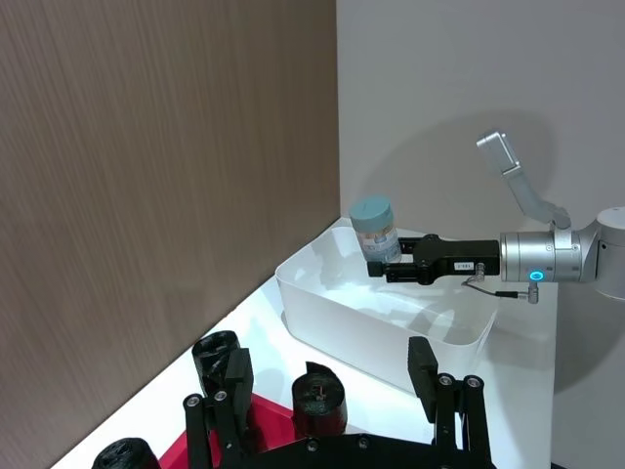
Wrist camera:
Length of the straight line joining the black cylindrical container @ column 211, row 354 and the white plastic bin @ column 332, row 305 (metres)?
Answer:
0.194 meters
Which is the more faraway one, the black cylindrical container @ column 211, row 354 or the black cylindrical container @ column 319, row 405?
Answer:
the black cylindrical container @ column 211, row 354
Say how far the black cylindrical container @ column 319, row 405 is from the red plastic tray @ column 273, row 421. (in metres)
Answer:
0.138 meters
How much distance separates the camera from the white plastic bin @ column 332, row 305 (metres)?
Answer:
0.514 meters
